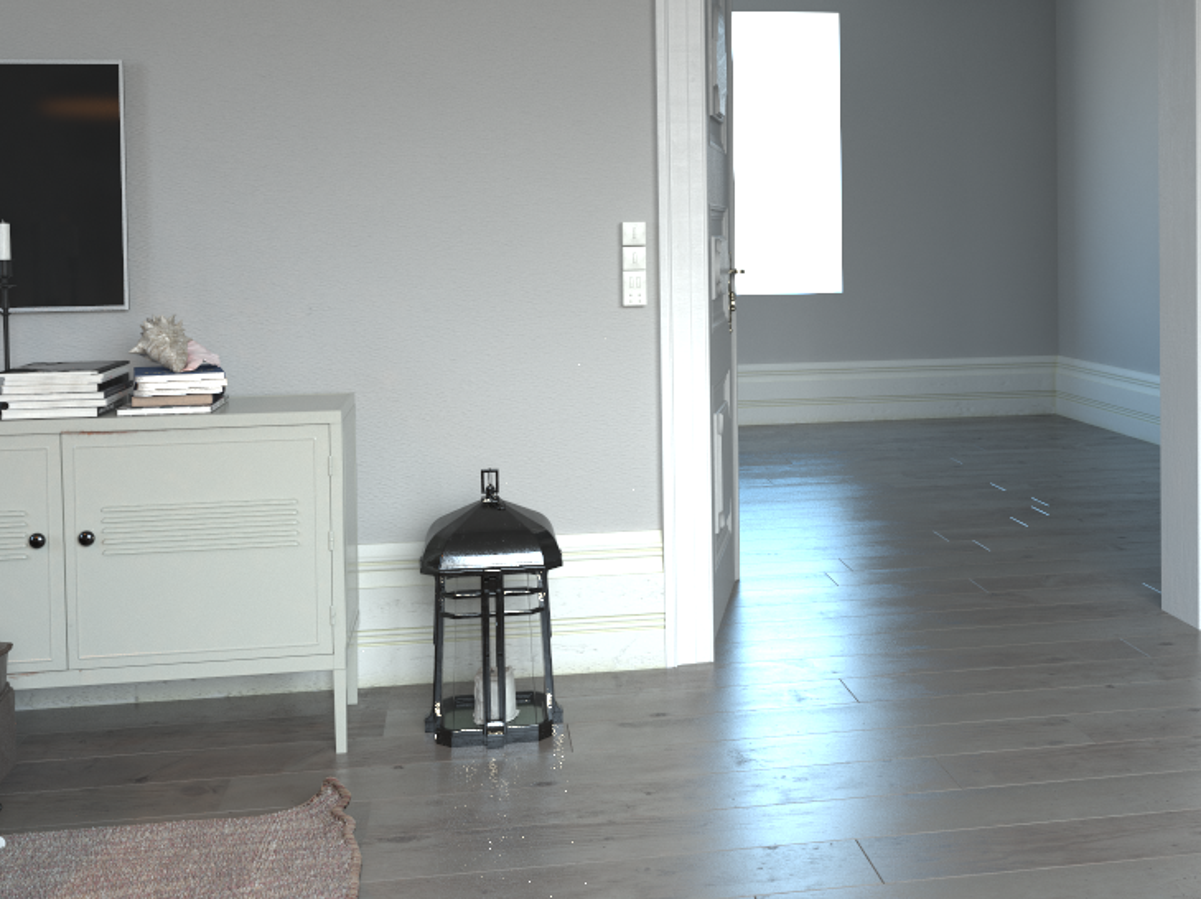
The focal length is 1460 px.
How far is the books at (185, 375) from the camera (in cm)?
329.1
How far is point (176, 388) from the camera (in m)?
3.289
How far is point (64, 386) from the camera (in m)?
3.239
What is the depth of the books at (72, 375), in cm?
325.3
